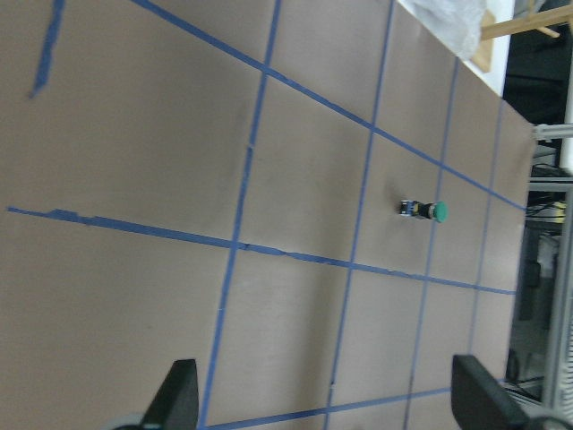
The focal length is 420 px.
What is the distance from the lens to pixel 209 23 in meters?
0.484

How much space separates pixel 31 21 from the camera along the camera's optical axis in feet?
1.281

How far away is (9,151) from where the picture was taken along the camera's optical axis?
15.22 inches

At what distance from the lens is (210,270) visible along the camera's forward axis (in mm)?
498

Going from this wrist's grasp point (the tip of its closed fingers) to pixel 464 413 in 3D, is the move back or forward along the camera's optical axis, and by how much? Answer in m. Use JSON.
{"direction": "back", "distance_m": 0.025}

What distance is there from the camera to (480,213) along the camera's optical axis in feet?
2.556

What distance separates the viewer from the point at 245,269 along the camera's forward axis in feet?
1.715

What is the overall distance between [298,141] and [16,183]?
0.325 m

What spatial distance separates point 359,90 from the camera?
61.0 centimetres

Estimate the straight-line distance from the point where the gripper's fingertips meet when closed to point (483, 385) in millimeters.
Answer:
59

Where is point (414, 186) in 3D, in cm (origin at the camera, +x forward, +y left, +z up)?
(68.0, -20.6, 4.9)

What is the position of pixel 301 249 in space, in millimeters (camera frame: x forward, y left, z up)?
(566, -17, -45)

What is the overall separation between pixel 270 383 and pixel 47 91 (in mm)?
428

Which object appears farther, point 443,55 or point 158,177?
point 443,55

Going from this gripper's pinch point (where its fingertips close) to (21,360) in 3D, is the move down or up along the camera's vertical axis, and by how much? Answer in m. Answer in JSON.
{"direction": "down", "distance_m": 0.081}

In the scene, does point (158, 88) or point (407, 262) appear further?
point (407, 262)

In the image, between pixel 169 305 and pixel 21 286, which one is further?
pixel 169 305

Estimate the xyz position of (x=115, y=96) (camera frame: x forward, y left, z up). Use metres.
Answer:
(0.434, 0.181, 0.126)

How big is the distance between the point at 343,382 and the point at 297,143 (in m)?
0.356

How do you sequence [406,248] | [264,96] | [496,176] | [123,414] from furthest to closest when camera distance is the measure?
[496,176], [406,248], [264,96], [123,414]

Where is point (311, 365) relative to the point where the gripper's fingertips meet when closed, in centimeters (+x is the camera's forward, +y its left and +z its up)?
(42.2, -1.9, -15.1)

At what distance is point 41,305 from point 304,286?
31.2cm

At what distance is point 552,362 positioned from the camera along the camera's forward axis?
92.8 centimetres

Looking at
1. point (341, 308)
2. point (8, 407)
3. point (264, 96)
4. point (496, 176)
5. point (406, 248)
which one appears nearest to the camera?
point (8, 407)

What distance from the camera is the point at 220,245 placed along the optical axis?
503mm

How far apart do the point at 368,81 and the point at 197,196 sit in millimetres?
316
